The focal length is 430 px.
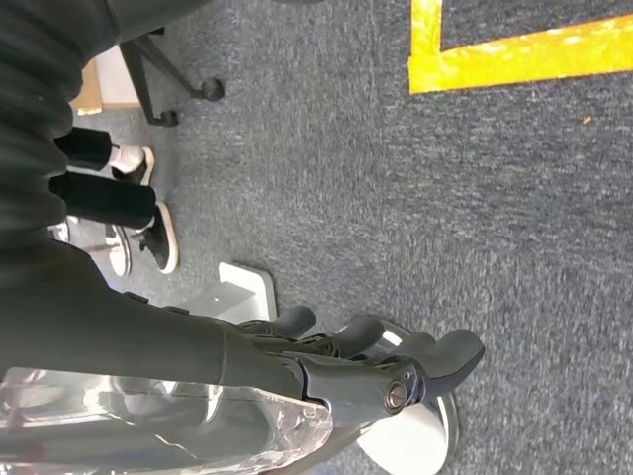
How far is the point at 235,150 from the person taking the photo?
3.997 feet

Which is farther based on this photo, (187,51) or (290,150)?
(187,51)

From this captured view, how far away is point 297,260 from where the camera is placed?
108.1 cm

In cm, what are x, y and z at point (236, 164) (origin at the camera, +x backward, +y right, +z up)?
(-122.5, -22.2, 20.5)

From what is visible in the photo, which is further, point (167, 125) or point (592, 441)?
point (167, 125)

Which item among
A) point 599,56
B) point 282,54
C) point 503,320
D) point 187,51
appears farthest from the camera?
point 187,51

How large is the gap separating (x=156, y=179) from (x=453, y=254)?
1.336 m

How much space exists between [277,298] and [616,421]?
82.3cm

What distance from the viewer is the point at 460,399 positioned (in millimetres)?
762

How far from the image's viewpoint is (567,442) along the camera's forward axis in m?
0.617

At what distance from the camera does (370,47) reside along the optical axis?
78.1 cm

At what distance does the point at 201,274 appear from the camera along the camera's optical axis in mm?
1558

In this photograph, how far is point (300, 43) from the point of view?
927 mm

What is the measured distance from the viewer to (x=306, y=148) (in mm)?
976

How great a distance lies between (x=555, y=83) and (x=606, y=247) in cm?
23.0

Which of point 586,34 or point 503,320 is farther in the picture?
point 503,320

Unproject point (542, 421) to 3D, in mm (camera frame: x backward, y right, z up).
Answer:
(-643, 359, -292)

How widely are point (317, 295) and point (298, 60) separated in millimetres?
540

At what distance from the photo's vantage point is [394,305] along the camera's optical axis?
0.850 metres

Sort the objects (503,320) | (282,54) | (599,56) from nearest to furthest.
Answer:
(599,56) → (503,320) → (282,54)

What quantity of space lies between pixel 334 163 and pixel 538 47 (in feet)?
1.482

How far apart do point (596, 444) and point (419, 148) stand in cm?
53.4

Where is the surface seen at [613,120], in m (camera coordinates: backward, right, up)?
(-0.502, 0.371, 0.147)
